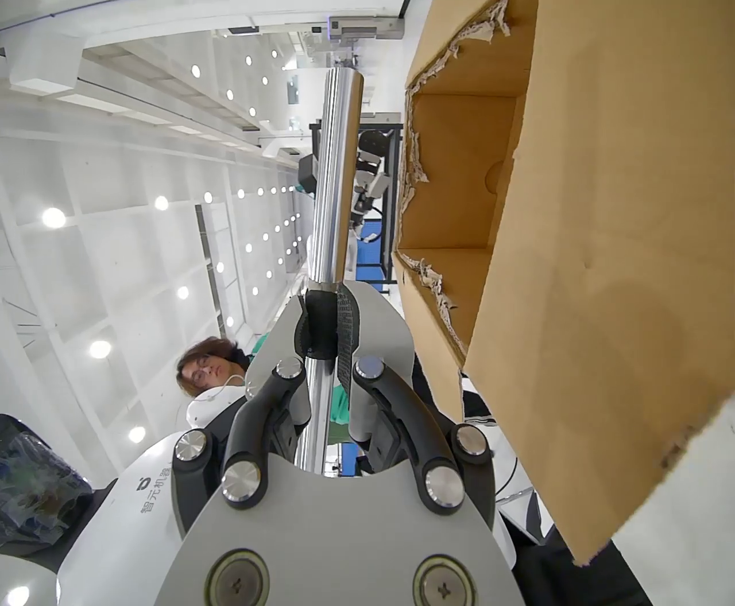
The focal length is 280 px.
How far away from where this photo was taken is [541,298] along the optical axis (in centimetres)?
12.5

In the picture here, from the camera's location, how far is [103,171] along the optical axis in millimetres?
3153

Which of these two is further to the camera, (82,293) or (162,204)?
(162,204)

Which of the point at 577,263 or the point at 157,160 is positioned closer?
the point at 577,263

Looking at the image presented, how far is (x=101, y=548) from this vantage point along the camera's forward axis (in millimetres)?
302

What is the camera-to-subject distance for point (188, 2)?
251.7cm

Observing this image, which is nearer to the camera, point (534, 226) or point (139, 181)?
point (534, 226)

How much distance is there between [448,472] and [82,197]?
433.9cm

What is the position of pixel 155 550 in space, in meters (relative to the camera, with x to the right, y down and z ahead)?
(-0.226, 0.292, 0.299)

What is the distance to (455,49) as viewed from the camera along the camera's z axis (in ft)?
0.692

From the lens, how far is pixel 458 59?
0.769ft

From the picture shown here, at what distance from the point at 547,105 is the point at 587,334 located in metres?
0.099

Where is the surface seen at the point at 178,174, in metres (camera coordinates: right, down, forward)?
(-2.639, -1.874, 4.144)

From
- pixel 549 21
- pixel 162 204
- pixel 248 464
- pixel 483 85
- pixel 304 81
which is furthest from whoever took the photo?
pixel 304 81

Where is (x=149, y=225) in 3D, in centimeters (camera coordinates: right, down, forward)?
(-276.4, -97.8, 371.5)

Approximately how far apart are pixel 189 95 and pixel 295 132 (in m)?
1.983

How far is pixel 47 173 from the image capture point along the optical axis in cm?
262.9

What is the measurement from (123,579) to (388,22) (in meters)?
5.430

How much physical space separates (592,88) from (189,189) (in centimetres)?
525.5

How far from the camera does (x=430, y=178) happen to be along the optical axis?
0.402 m

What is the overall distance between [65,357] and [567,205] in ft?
13.525

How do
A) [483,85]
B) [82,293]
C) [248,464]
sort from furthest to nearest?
[82,293] > [483,85] > [248,464]

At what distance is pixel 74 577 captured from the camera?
287 millimetres
